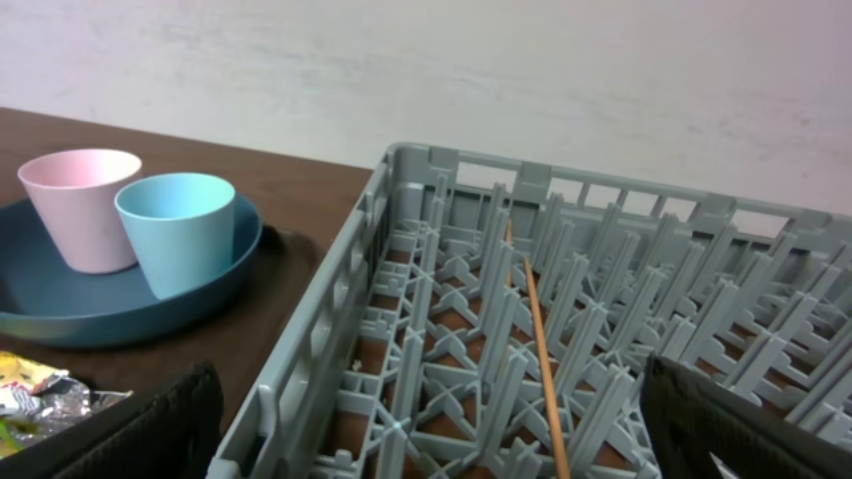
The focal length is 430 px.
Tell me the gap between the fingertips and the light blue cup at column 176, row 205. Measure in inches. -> 12.4 inches
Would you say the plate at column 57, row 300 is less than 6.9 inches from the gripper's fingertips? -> No
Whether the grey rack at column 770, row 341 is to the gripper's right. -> Yes
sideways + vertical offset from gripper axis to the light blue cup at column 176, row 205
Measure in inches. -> Left: 7.6 inches, then down: 1.8 inches
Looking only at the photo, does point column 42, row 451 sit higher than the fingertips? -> No
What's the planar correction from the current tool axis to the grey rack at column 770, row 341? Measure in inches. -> Right: 9.5 inches, then down: 4.7 inches
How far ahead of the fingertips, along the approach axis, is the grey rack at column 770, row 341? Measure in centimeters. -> 17.1 centimeters
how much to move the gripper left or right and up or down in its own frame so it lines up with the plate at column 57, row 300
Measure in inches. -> Left: 10.7 inches, then down: 4.1 inches
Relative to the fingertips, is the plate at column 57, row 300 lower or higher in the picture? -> Higher
